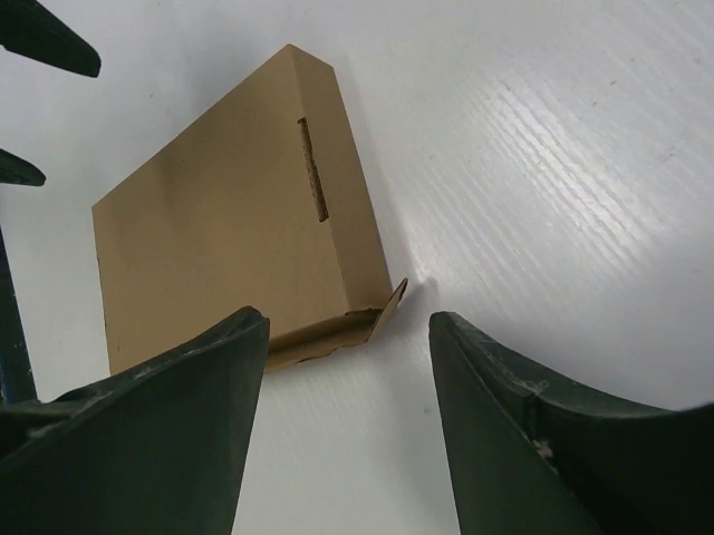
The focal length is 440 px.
Relative to where the hand is now, is the thin kraft paper box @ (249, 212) left or right?
(A) right
(B) left
Answer:
(B)
